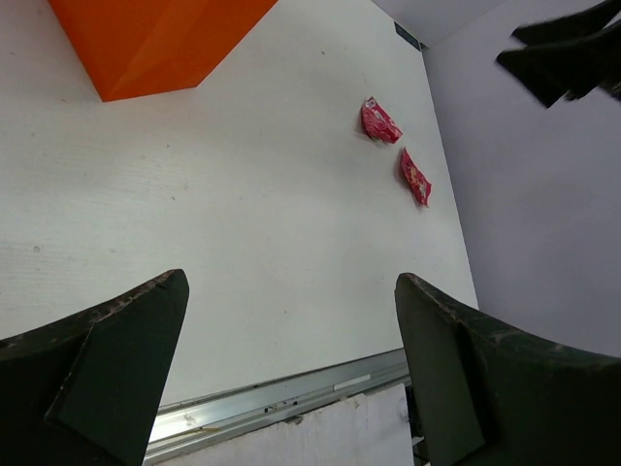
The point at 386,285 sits 23.1 inches from the camera.
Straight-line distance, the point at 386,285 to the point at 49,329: 21.1 inches.
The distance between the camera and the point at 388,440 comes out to 19.8 inches.
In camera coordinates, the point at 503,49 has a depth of 33.3 inches.
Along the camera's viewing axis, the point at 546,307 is 29.8 inches out.
